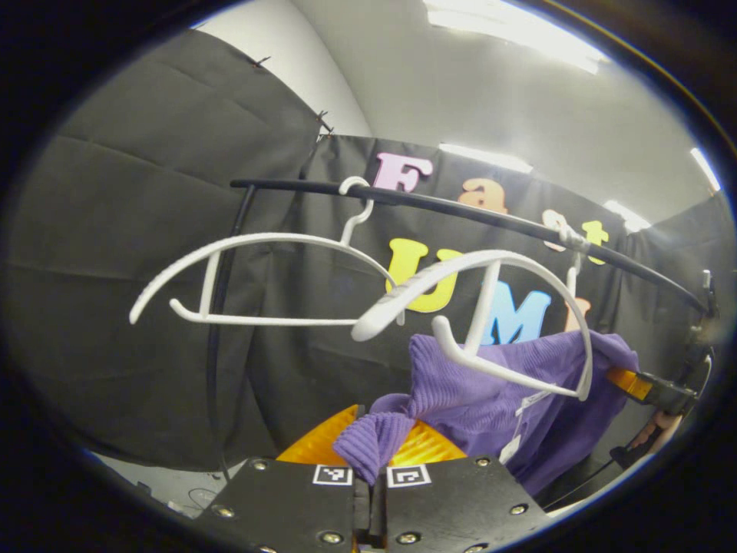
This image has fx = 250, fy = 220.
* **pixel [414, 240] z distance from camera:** 1.037 metres
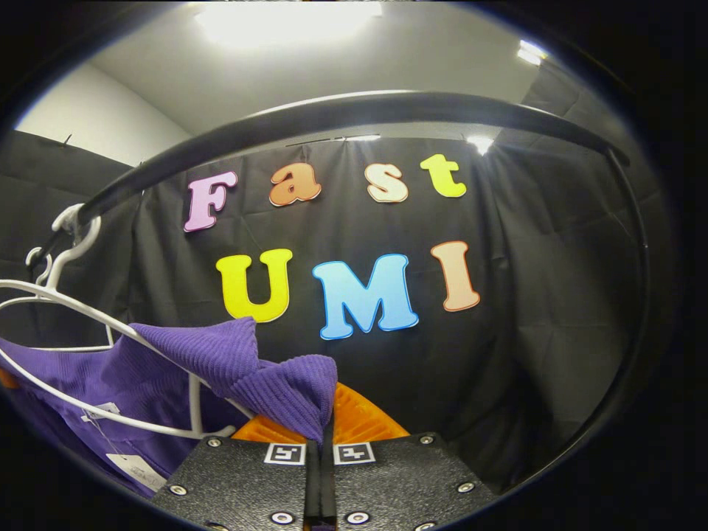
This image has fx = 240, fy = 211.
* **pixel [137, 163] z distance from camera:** 0.983 metres
